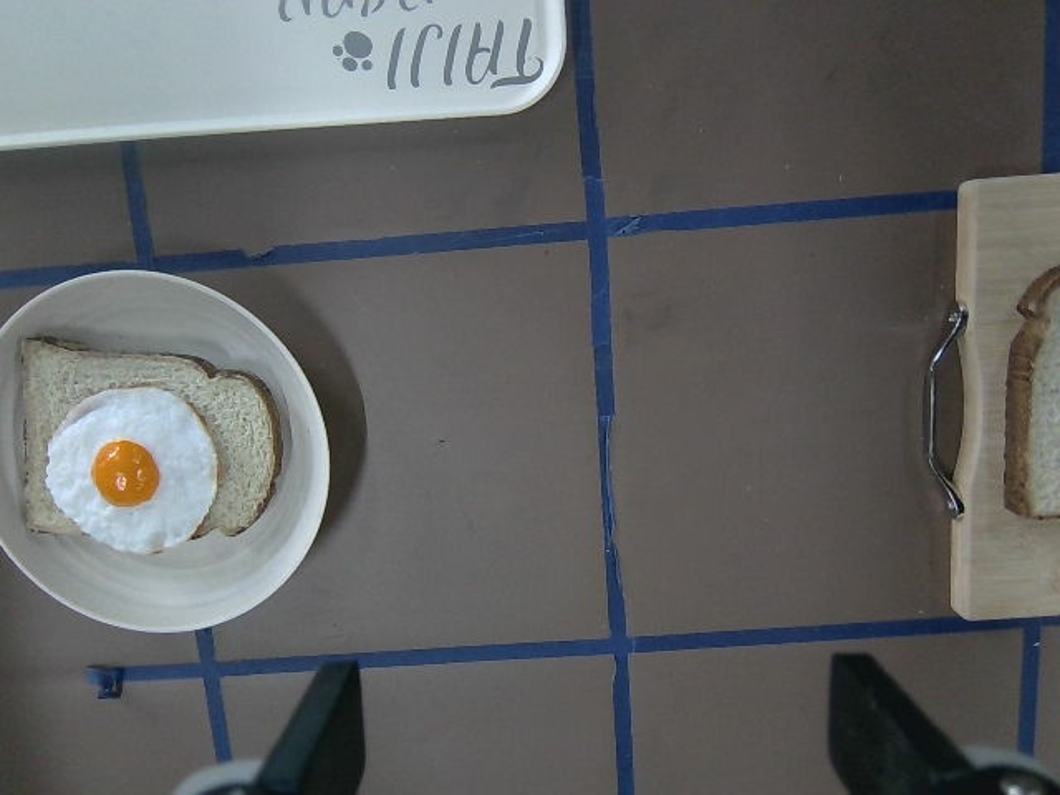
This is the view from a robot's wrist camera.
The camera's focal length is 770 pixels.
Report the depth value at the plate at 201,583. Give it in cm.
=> 43.9cm
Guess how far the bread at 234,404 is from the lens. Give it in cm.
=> 41.4cm
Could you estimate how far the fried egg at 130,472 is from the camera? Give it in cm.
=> 40.6cm
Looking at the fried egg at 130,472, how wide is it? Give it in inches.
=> 3.6in
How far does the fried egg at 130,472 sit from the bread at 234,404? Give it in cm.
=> 6.4cm
